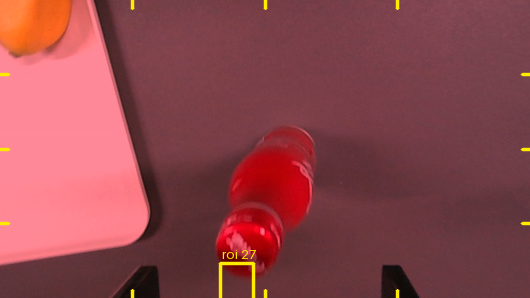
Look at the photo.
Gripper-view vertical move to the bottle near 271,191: up
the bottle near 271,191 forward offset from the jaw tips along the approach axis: 4 cm
